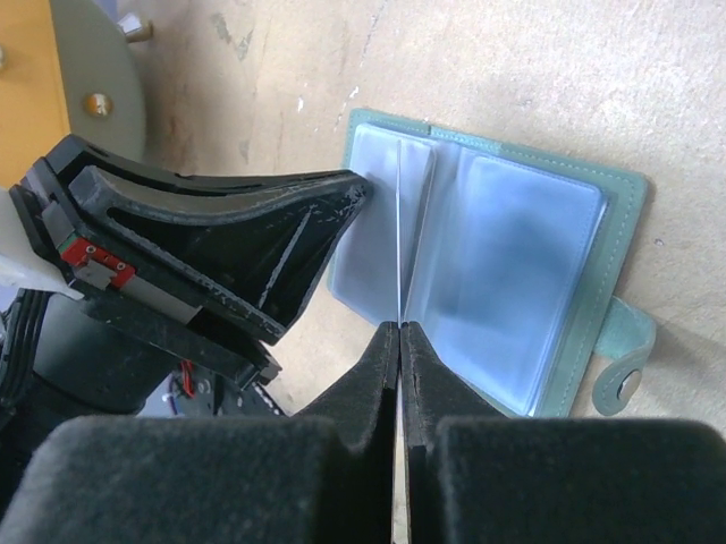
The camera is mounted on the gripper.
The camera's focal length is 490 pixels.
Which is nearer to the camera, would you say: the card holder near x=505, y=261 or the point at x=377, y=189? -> The card holder near x=505, y=261 is closest.
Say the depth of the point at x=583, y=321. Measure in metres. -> 0.168 m.
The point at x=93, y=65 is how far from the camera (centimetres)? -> Somewhere near 45.2 cm.
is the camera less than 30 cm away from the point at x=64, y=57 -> no
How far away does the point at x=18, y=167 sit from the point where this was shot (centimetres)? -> It's about 35.1 cm away.
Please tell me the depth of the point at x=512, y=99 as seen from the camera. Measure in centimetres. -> 18.7 cm.
